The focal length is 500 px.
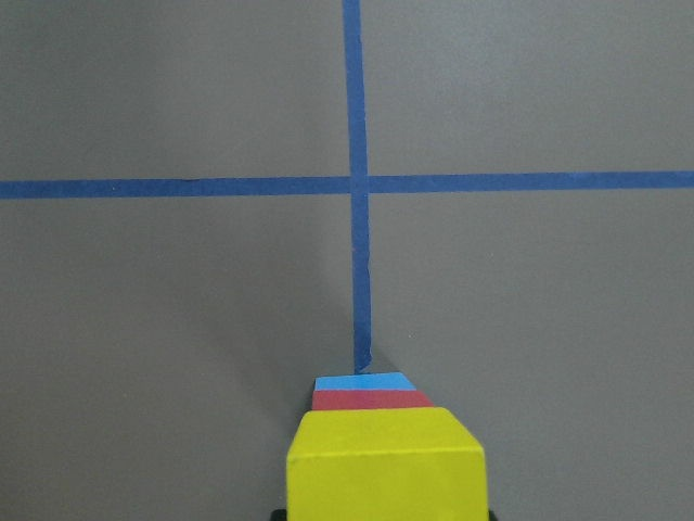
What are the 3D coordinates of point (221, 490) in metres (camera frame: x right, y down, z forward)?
(-0.069, 0.126, 0.278)

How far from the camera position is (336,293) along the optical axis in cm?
28.4

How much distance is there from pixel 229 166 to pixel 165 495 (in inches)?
7.31

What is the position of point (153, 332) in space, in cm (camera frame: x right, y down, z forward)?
(-10.8, 3.9, 28.0)

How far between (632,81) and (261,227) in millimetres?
232

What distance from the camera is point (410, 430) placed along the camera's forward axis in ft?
0.511

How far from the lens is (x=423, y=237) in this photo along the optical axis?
28.7 cm

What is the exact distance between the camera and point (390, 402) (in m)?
0.202

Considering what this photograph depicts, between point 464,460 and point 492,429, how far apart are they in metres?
0.159

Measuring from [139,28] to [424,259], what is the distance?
0.209 metres

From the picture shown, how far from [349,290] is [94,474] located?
17.3cm

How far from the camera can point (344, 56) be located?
289 millimetres

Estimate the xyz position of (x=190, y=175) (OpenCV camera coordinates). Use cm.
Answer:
(-8.8, -4.9, 28.3)

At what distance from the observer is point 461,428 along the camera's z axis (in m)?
0.155

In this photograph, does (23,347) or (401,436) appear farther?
(23,347)

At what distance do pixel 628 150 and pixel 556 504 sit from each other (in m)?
0.207

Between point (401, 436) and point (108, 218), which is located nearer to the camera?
point (401, 436)

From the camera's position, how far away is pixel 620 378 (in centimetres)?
28.8

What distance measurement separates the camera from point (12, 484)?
0.274 m

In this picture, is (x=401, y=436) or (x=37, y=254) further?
(x=37, y=254)

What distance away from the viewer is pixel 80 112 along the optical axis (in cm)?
28.3
